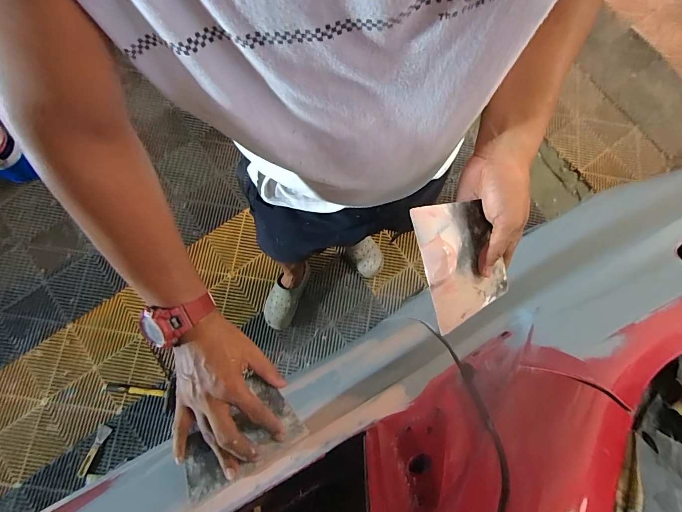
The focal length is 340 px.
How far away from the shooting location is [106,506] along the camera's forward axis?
0.481 meters

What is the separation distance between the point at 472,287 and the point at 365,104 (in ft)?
0.762

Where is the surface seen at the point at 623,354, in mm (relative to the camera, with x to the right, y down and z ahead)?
(275, 96, 335)

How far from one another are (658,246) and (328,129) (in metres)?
0.505

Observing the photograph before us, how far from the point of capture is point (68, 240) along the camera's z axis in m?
1.378

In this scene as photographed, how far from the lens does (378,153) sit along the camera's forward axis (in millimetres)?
351

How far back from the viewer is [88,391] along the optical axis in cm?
127.7

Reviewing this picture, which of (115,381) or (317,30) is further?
(115,381)

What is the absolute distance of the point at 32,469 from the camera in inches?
47.32

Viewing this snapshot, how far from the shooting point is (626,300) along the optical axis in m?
0.408

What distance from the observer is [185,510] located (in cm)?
37.5

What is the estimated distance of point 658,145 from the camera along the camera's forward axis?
1.594 m

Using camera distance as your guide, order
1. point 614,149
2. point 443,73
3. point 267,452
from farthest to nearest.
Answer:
point 614,149
point 267,452
point 443,73

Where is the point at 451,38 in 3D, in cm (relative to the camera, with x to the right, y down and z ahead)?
(7.6, -15.0, 23.8)

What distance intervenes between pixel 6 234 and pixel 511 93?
1.841 m

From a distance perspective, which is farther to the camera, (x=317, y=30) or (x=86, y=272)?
(x=86, y=272)

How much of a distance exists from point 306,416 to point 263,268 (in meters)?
1.012

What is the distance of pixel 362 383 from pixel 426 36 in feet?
1.308

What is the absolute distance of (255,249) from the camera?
1425 mm

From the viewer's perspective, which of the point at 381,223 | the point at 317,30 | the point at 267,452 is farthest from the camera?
the point at 381,223

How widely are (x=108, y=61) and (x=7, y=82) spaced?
6.8 cm

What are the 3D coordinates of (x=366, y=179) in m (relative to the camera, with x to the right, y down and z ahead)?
(0.028, -0.087, 0.387)

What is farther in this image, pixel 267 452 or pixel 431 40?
pixel 267 452
